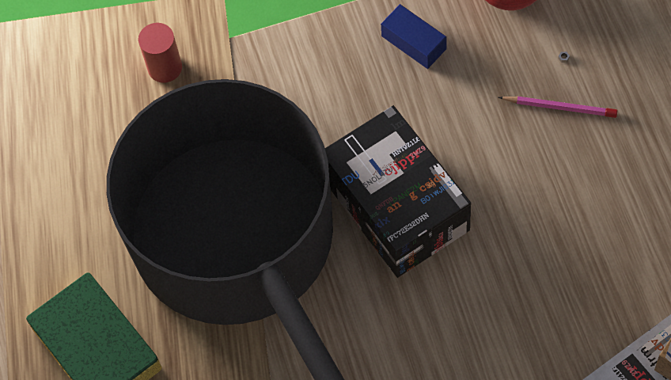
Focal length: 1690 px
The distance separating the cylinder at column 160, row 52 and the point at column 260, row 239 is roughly 21 cm.
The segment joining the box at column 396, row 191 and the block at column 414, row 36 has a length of 19 cm.
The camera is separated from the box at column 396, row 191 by 155 cm.
